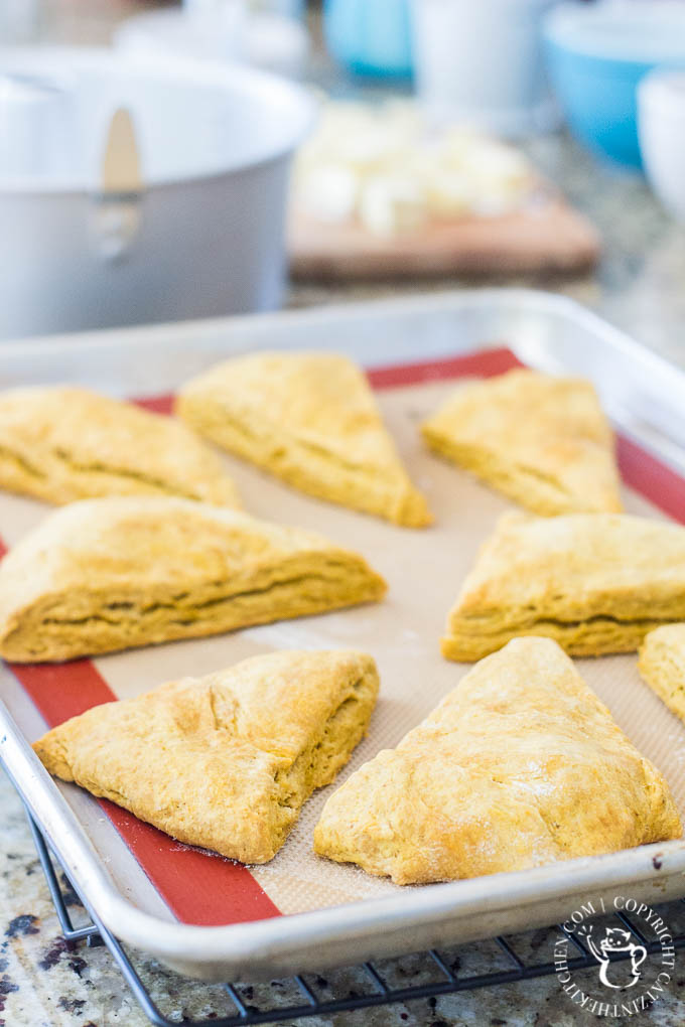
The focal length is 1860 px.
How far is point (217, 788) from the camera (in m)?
0.609
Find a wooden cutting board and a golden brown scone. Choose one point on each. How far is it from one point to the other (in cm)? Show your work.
Wooden cutting board: at (449, 245), depth ≈ 111.1 cm
Golden brown scone: at (225, 748), depth ≈ 62.7 cm
Difference across the image ≈ 26.2 cm
Depth difference = 111.1 − 62.7 = 48.4 cm
Straight-line distance = √(difference across the image² + depth difference²) = √(26.2² + 48.4²) = 55.0 cm
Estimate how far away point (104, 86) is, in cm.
101.4
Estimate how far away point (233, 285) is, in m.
0.934
